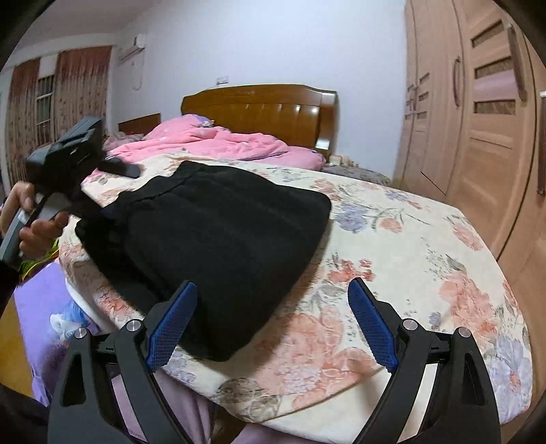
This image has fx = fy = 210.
Need depth of the surface at 421,270 from the camera. I need it in inches. Answer: about 9.3 inches
Estimate the camera's range to the pants @ 218,239. I need it in inches. Answer: about 7.1 inches
Give a pixel on a flowered bedsheet, and its distance along the optical axis in inches. Answer: 409,259, 10.2 inches
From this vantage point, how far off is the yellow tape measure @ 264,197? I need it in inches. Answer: No yellow tape measure in view, so I can't say.
